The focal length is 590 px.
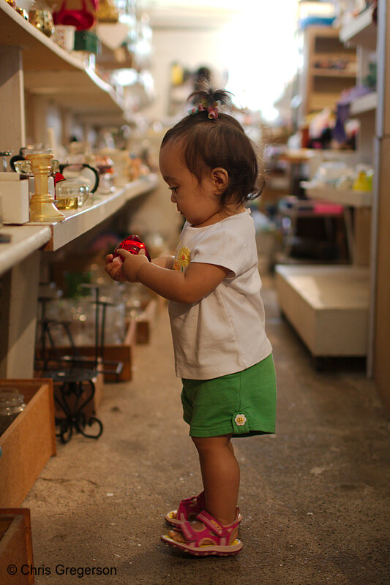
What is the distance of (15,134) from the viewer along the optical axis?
5.90 feet

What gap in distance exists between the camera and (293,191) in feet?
23.2

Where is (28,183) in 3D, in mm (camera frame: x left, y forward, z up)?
(353, 1254, 230)

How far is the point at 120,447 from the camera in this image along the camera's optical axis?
197cm

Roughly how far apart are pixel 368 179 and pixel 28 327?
1.88 meters

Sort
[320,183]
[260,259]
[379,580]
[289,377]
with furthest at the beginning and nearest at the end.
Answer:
[260,259] → [320,183] → [289,377] → [379,580]

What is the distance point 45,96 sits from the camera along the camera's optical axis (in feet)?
10.7

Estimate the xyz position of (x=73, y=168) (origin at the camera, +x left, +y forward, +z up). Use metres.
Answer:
(0.42, 2.03, 0.42)

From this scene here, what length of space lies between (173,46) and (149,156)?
5.22 m

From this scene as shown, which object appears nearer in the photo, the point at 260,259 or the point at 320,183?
the point at 320,183

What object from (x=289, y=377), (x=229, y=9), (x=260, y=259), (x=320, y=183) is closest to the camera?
(x=289, y=377)

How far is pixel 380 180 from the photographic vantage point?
2.53 metres

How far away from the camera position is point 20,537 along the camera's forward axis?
1.16 meters

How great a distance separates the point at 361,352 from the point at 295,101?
5.45 metres

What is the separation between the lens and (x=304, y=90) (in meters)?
6.87

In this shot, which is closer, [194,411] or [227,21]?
[194,411]

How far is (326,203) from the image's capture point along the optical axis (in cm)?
569

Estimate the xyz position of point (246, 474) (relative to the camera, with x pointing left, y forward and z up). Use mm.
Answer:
(-158, 1801, -552)

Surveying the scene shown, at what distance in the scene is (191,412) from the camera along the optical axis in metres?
1.47

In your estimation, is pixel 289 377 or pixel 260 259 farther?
pixel 260 259

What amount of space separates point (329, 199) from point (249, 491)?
2016 millimetres

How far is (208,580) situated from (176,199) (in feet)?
2.79

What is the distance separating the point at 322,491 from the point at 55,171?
1.16m
